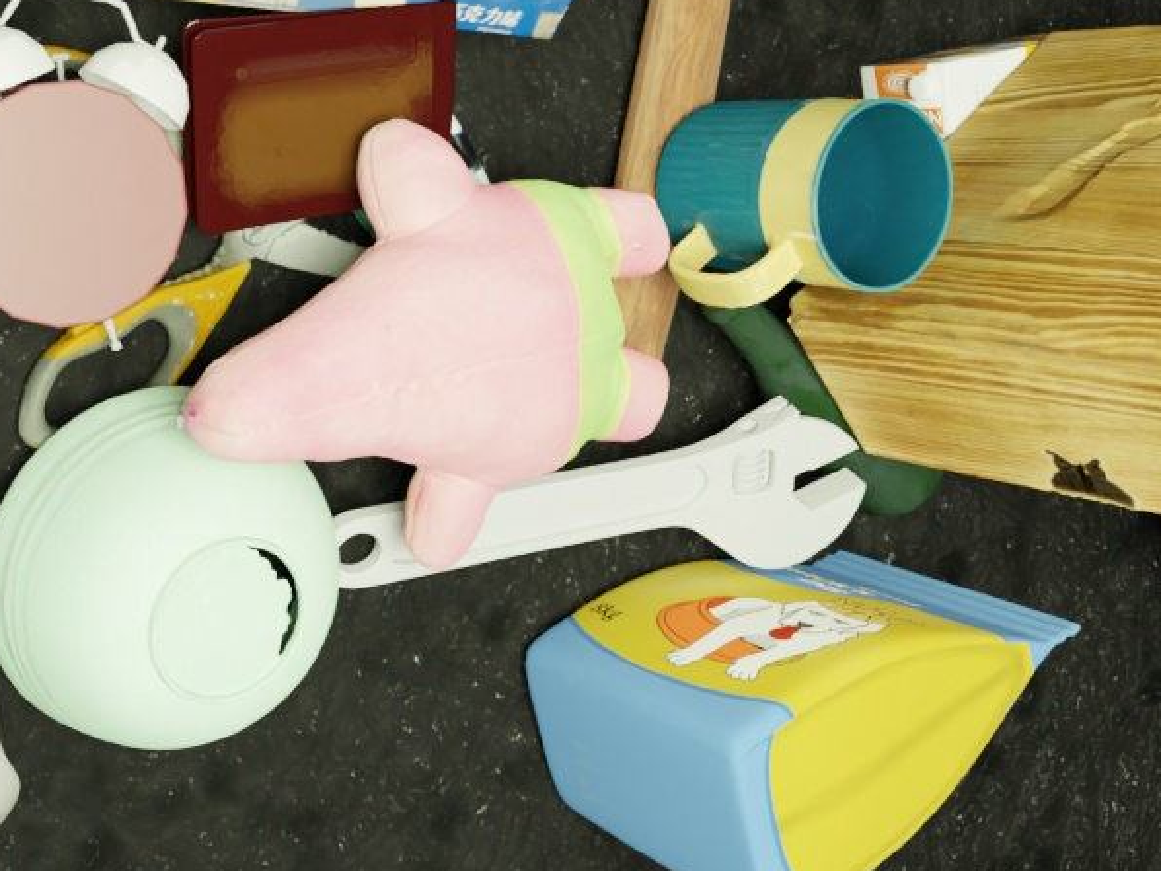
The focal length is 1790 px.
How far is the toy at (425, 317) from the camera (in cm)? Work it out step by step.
Endpoints: (635, 192), (434, 570)
Physical size ≈ 17.4 cm
Size in the image = √((635 − 434)² + (570 − 192)²) = 428 px
Depth = focal length × physical size ÷ size in the image = 1790 × 17.4 ÷ 428 = 72.8 cm
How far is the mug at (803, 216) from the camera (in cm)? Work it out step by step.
Endpoints: (657, 203), (952, 203)
Physical size ≈ 13.0 cm
Size in the image = 952 − 657 = 295 px
Depth = focal length × physical size ÷ size in the image = 1790 × 13.0 ÷ 295 = 78.9 cm
